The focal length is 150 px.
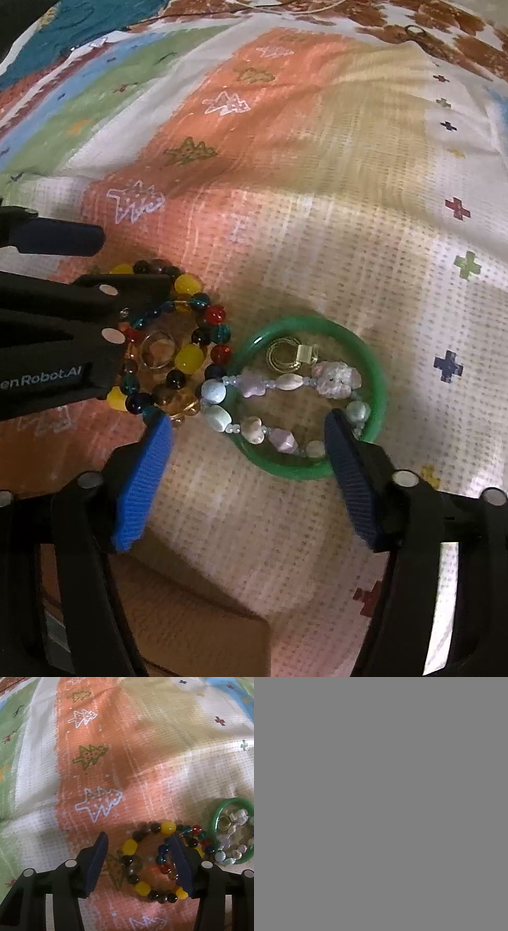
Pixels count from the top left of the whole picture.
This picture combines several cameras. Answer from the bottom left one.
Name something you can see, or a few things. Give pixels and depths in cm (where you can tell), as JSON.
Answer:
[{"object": "cloth", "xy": [161, 735], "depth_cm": 15.7}, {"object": "green bangle", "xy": [222, 809]}, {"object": "multicoloured glass bead bracelet", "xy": [196, 829]}]

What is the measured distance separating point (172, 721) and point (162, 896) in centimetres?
19.9

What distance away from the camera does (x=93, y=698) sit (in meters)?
0.192

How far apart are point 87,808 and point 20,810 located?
86 mm

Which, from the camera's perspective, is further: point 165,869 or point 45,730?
point 45,730

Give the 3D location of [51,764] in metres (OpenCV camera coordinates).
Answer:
(-0.092, -0.047, 0.162)

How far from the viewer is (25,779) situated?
0.156 m

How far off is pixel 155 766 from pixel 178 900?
131mm

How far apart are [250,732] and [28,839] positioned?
0.324 metres

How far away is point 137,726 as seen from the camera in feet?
0.545

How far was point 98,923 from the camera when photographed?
0.351ft

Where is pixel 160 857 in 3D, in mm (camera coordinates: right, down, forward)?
(29, 48, 126)

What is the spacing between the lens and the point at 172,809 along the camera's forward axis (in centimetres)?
14.0

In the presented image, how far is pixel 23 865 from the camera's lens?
12.5 centimetres

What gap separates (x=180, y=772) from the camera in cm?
14.0

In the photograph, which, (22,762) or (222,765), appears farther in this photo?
(22,762)

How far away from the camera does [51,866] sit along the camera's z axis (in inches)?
4.94
